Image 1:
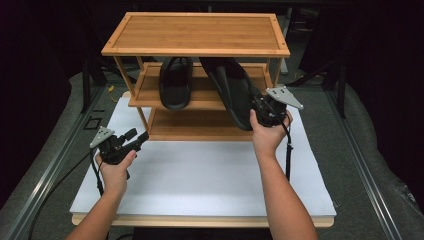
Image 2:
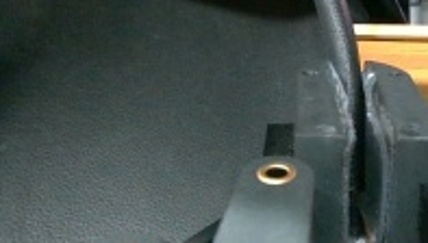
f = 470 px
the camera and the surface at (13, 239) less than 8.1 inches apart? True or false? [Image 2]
True.

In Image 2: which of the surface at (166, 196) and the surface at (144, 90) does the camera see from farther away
The surface at (144, 90).

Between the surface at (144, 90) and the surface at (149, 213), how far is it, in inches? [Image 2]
Roughly 1.9 inches.

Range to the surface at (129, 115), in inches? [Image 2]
Roughly 6.8 inches.

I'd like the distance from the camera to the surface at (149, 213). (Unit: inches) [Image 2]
Roughly 5.8 inches.

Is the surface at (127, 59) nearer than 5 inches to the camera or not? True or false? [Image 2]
False.

